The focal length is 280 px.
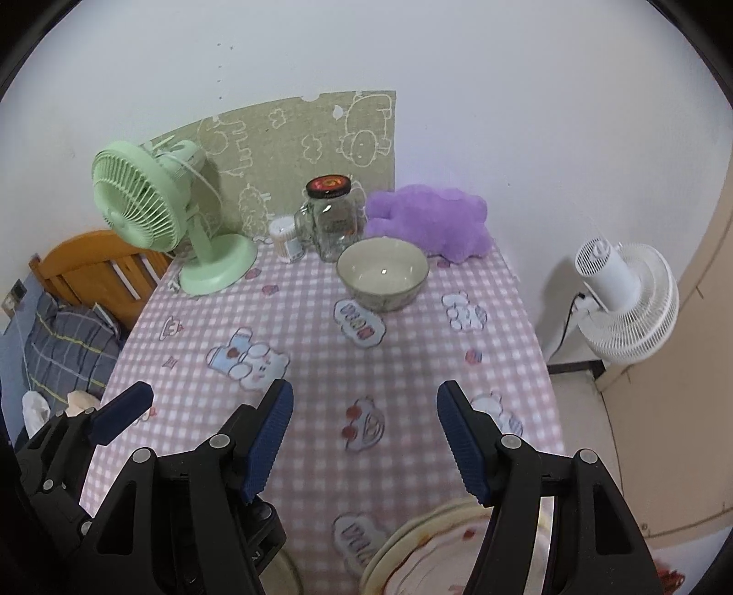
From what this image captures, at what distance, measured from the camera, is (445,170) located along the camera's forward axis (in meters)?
0.451

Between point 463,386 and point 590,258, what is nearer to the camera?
point 463,386

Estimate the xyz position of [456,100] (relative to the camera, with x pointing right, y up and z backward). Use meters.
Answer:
(0.151, 0.353, -0.348)

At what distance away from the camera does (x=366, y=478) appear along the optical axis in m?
0.263

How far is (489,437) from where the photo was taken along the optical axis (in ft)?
0.246

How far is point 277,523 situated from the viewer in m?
0.067

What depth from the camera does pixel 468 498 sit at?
238 mm

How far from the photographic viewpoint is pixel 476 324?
1.271 feet

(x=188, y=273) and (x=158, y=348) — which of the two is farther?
(x=188, y=273)

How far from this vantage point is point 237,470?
0.066m

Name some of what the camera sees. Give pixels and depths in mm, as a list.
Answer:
- stacked plates [426, 549]: 172 mm

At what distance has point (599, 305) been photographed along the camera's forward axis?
0.448 m

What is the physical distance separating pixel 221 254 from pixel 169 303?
0.144 metres

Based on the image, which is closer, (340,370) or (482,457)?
(482,457)

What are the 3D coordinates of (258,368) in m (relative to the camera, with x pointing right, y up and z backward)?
(-0.143, -0.074, -0.359)

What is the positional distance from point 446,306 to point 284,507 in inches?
13.71

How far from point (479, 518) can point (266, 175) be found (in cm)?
60.0

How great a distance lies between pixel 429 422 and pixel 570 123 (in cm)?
57.8
